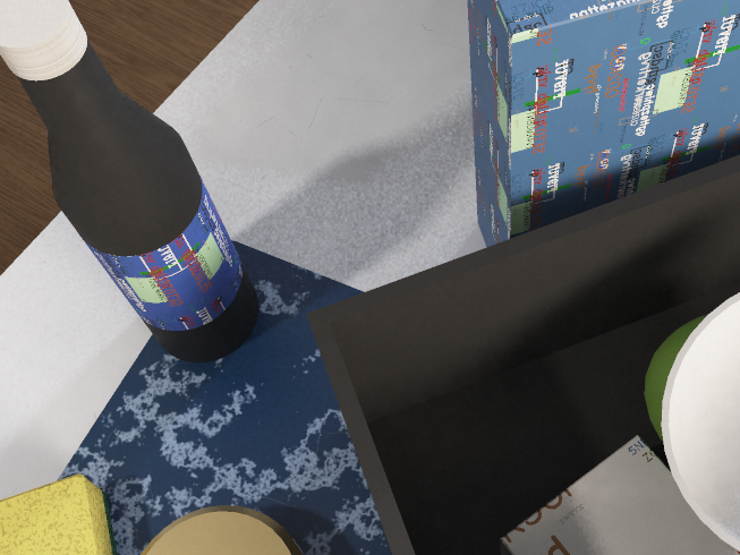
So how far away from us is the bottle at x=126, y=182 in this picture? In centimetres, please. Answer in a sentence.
It's 39.3cm away.
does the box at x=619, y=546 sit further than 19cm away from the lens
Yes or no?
yes
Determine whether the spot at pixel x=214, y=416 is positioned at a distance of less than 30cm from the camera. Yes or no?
no
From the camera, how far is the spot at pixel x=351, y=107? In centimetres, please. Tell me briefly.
Looks like 59.9cm.
